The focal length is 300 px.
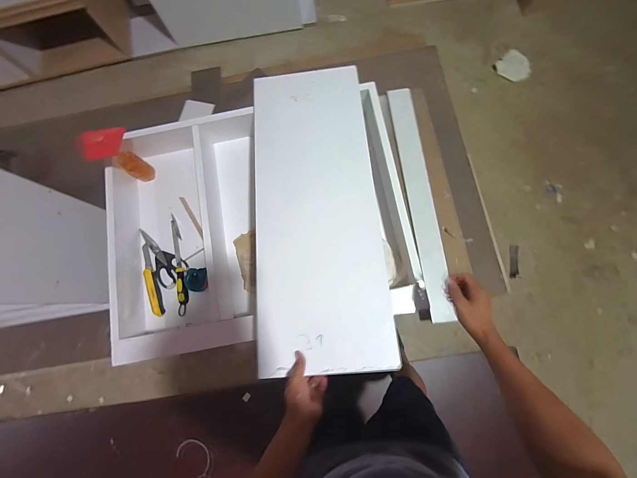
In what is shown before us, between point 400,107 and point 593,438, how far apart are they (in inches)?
54.28

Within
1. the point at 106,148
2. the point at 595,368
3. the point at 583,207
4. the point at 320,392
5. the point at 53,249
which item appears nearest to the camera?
the point at 320,392

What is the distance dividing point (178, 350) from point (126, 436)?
90.9 cm

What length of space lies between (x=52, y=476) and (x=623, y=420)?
8.039 feet

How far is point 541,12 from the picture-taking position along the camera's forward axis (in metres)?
1.55

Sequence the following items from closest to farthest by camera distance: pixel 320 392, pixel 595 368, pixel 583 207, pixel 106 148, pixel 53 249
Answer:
1. pixel 320 392
2. pixel 106 148
3. pixel 53 249
4. pixel 595 368
5. pixel 583 207

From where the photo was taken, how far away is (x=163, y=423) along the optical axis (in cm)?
131.6

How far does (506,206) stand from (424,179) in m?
0.41

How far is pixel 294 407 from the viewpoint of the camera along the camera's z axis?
539mm

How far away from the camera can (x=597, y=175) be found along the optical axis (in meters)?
1.42

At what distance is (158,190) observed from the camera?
0.93 m

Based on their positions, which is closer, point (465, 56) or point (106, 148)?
point (106, 148)

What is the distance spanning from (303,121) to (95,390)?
4.923 ft

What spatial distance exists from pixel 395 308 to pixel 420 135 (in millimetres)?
992

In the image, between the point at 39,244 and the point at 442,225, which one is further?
the point at 442,225

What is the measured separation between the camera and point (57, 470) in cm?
130.6

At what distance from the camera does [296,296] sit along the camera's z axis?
0.67m

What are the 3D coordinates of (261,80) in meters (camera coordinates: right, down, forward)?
(-0.163, -0.452, 0.853)

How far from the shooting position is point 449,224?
127.7 centimetres

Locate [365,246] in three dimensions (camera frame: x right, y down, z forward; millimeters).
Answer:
(112, 17, 703)

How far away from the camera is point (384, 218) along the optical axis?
0.88 metres

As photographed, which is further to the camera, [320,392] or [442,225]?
[442,225]

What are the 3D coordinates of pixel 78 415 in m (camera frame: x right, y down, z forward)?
(-1.078, 0.792, 1.344)
